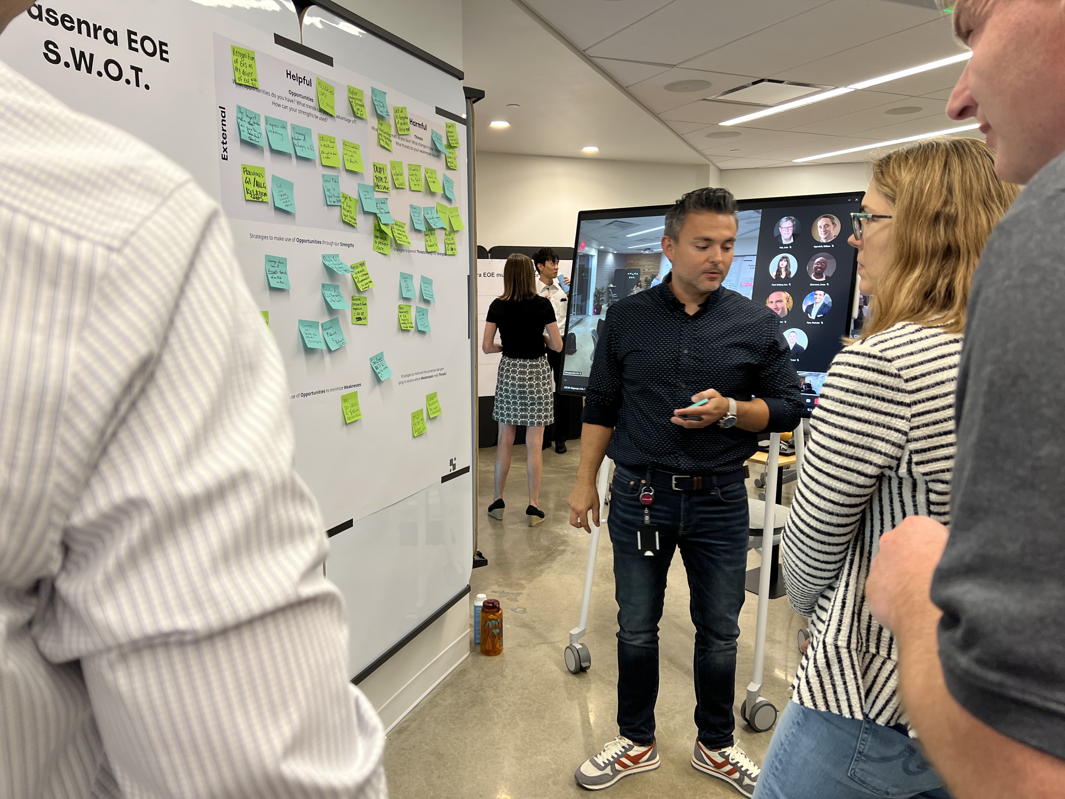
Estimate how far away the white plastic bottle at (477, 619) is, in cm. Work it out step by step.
Edge pixels: (481, 593), (474, 643)
Real size ≈ 22.2 cm
Apparent size = √((481 - 474)² + (643 - 593)²) = 50 px
Focal length ≈ 660 px
Depth = focal length × real size / apparent size = 660 × 22.2 / 50 = 293.0 cm
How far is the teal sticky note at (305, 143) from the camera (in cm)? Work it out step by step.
Edge pixels: (292, 124), (314, 159)
Real size ≈ 11.1 cm
Apparent size = √((314 - 292)² + (159 - 124)²) = 41 px
Depth = focal length × real size / apparent size = 660 × 11.1 / 41 = 178.7 cm
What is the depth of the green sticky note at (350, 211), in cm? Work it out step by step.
Edge pixels: (342, 192), (355, 226)
Real size ≈ 10.7 cm
Apparent size = √((355 - 342)² + (226 - 192)²) = 36 px
Depth = focal length × real size / apparent size = 660 × 10.7 / 36 = 196.2 cm
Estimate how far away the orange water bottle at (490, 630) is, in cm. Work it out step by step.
Edge pixels: (491, 599), (491, 655)
Real size ≈ 24.3 cm
Apparent size = 655 - 599 = 56 px
Depth = focal length × real size / apparent size = 660 × 24.3 / 56 = 286.4 cm
